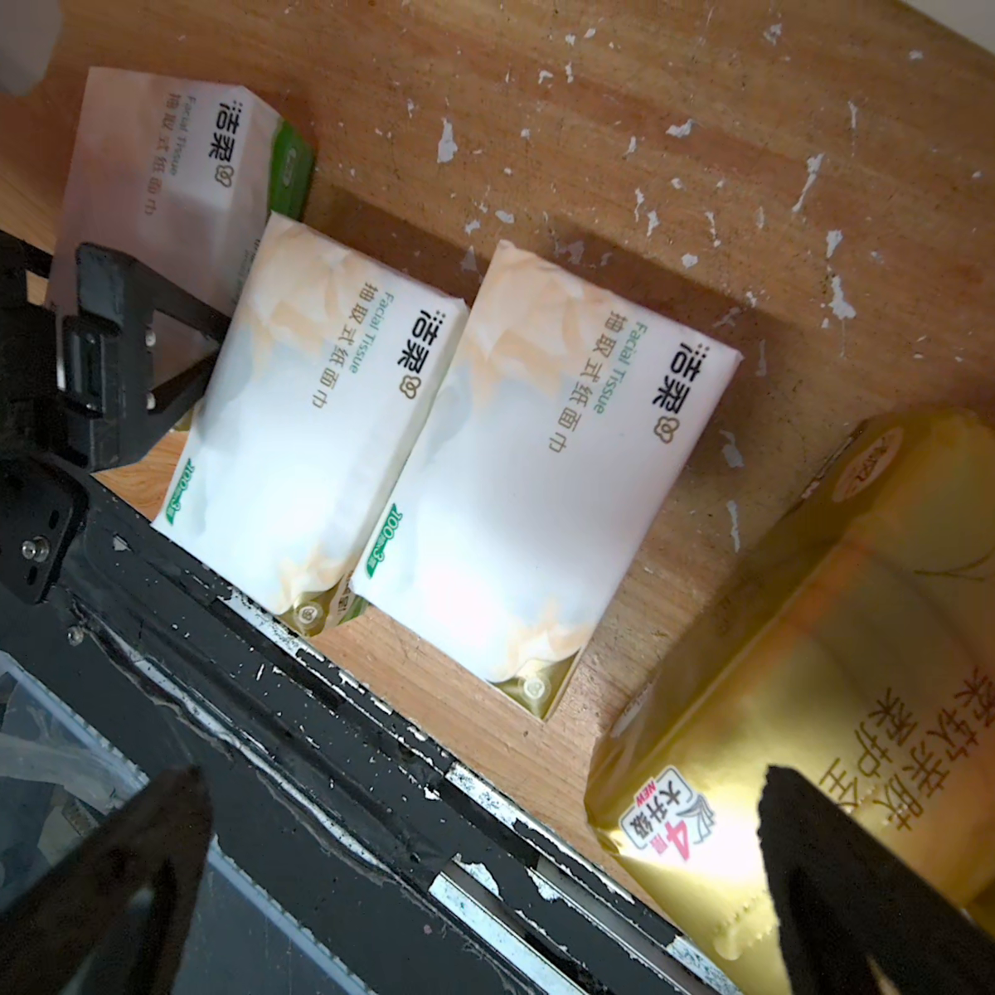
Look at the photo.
Tell me how much farther the gripper must advance to line up with the outer gold pack @ (958, 644). Report lengths in inches. Leave out the unit. -> 1.8
Sideways distance, fingertips to the outer gold pack @ (958, 644)? Report lengths in inches. Leave out the unit. Count right as positive. -> +4.6
